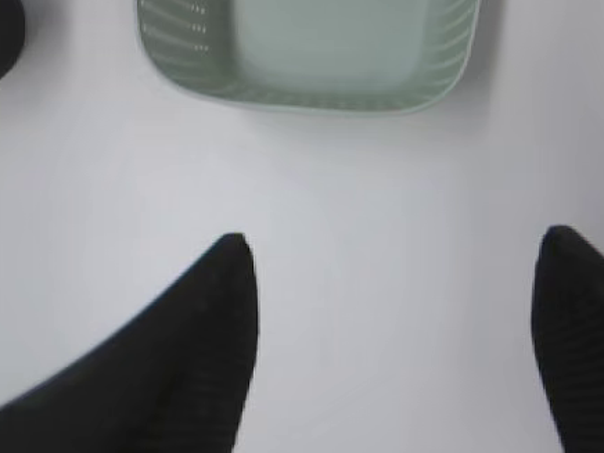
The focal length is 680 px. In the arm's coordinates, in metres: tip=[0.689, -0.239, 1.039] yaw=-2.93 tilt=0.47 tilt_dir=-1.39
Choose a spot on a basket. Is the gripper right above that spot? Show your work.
Basket: at (449, 43)
Spot straight below the gripper: (381, 209)
Offset right in the image: about 0.034 m
Offset up in the image: about 0.085 m
Image right, in the arm's axes = (cos(yaw), sin(yaw)) = (cos(-2.93), sin(-2.93)) = (-0.978, -0.210)
Image up, in the arm's axes = (-sin(yaw), cos(yaw)) = (0.210, -0.978)
Move = offset right * image right + offset up * image up = 0.034 * (-0.978, -0.210) + 0.085 * (0.210, -0.978) = (-0.015, -0.090) m
Goal = tip + move = (0.689, -0.239) + (-0.015, -0.090) = (0.674, -0.329) m
Length of the move = sqrt((-0.015)^2 + (-0.090)^2) = 0.091 m
Lined up (within 0.02 m)? 0.091 >= 0.02, so no
